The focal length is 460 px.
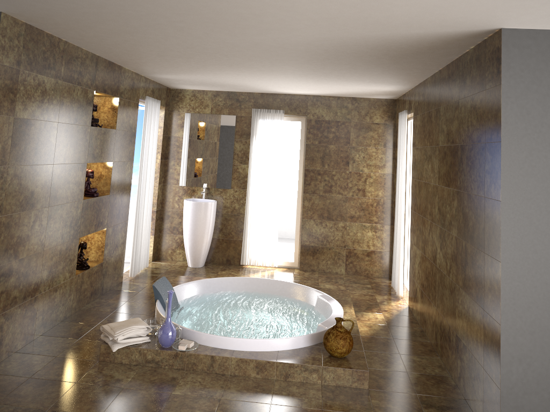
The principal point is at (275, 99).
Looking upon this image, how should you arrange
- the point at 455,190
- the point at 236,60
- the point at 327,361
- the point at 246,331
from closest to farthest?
the point at 327,361
the point at 455,190
the point at 246,331
the point at 236,60

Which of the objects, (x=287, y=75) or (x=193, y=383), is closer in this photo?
(x=193, y=383)

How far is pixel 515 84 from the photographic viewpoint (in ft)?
9.41

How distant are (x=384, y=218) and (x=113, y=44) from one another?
4403 millimetres

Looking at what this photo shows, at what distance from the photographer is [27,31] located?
351 centimetres

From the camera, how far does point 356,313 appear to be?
4.89 m

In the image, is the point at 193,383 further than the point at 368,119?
No

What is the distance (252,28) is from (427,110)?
7.80ft

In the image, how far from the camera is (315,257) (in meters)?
6.54

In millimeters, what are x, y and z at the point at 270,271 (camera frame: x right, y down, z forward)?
(-63, 2374, 6385)

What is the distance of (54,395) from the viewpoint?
300cm

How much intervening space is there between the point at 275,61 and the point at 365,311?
285cm

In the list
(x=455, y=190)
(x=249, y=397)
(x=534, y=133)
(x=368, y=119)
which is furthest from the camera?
(x=368, y=119)

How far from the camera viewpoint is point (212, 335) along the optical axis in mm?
3584

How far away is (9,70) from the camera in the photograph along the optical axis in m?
3.33

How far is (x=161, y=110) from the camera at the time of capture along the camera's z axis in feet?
22.2

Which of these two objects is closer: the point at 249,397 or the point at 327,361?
the point at 249,397

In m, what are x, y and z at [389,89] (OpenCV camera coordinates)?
(1.42, -0.13, 5.79)

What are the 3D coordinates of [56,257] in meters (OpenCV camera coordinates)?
(-1.92, 1.39, 4.06)

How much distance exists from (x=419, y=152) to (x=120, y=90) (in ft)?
11.1

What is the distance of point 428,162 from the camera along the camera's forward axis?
461cm

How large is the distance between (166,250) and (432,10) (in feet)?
18.0

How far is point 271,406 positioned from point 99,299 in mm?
2585
